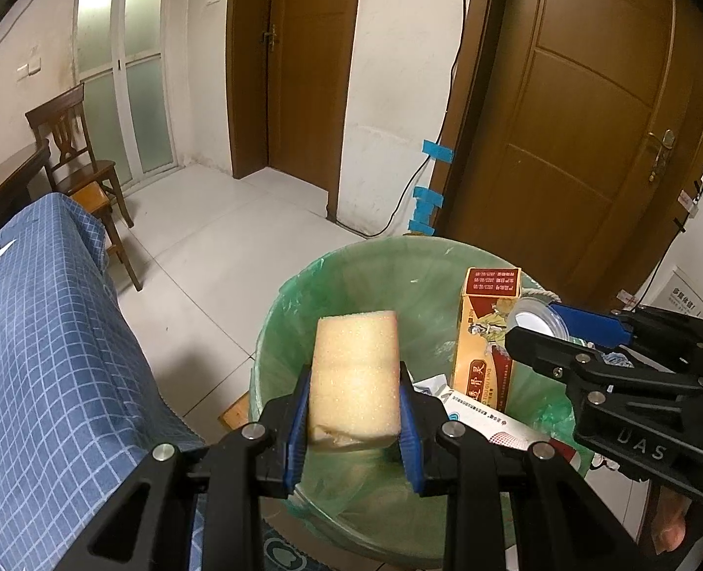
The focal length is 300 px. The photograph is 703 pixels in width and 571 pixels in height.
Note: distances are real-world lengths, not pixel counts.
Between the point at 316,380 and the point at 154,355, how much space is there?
114.4 cm

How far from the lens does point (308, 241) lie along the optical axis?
4.818 feet

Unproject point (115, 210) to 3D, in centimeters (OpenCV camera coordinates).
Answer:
(-156.2, -52.6, 151.2)

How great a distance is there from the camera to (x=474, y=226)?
4.314 feet

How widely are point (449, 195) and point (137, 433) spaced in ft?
4.256

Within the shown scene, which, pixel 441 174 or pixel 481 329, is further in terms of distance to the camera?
pixel 441 174

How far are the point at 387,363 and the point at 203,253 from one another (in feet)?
4.777

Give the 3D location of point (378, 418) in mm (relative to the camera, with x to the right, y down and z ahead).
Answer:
(9, 44, 93)

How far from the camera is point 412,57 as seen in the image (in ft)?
2.857

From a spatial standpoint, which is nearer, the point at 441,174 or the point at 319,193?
the point at 441,174

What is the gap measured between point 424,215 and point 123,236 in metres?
1.650

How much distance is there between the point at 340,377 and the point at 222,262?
1.360 meters

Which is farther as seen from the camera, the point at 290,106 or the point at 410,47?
the point at 290,106

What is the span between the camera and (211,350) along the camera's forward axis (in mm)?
1004

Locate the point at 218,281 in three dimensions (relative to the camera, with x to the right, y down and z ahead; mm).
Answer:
(-582, -23, 1234)

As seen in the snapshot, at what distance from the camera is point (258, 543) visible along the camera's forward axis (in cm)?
4.2

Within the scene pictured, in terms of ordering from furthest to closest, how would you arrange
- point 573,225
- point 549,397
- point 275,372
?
point 573,225 → point 549,397 → point 275,372

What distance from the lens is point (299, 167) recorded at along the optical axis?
73.38 inches

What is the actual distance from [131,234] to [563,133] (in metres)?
2.165

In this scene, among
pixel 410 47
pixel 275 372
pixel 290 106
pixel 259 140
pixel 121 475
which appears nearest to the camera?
pixel 121 475

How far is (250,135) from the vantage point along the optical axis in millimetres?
1773

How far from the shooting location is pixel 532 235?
1.147 m

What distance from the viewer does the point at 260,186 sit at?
6.013 feet
